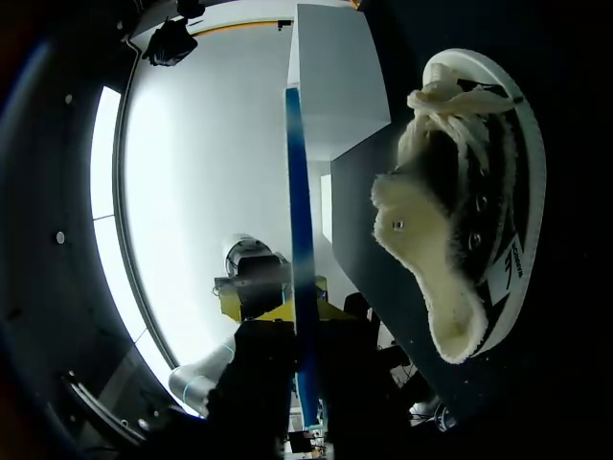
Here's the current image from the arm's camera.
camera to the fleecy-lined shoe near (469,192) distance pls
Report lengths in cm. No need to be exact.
7 centimetres
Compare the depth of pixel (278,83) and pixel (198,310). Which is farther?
pixel (198,310)
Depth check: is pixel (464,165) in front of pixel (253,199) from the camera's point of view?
yes
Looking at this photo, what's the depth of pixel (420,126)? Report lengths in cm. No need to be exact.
10 centimetres
